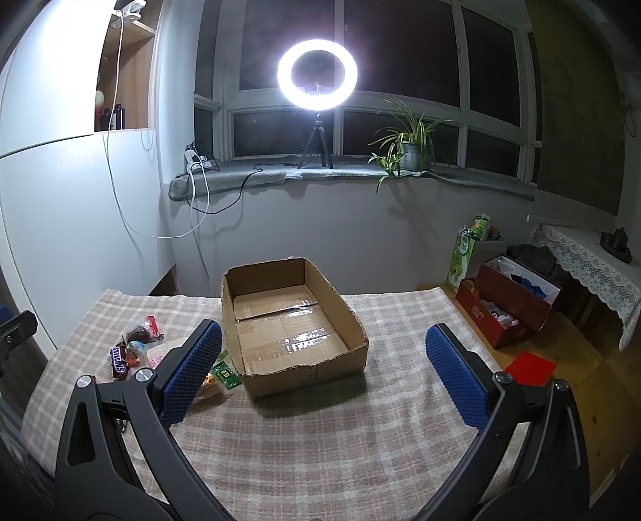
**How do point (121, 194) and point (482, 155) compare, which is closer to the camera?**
point (121, 194)

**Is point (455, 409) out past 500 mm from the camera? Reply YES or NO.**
NO

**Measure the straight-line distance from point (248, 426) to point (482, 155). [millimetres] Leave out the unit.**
1963

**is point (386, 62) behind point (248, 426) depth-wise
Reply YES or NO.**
YES

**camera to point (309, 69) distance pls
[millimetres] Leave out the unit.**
657

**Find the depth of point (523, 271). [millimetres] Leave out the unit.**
664

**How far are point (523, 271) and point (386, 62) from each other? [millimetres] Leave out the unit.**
1393

